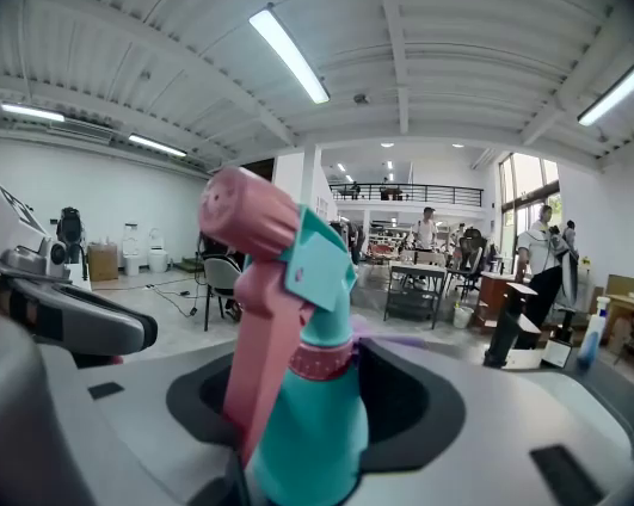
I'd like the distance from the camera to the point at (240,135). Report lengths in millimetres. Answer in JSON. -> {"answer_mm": 2858}
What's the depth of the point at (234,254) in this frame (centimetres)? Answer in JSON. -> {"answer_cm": 146.5}
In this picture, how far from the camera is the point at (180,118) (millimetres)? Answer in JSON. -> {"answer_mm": 2123}
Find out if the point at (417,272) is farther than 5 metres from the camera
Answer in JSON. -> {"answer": false}
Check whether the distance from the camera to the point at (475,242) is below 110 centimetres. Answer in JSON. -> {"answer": false}
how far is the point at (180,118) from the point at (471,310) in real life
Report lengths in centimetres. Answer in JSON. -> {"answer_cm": 519.3}
